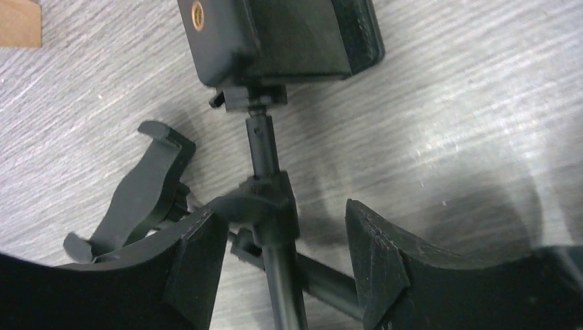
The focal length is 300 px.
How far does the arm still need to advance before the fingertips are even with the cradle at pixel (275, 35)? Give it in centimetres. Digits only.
1.0
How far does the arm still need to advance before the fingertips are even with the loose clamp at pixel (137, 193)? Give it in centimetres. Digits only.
0.8
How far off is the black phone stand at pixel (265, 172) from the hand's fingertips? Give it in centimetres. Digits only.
2.7
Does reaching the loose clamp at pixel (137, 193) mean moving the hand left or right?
left
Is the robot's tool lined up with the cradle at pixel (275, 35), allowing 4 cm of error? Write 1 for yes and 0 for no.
0
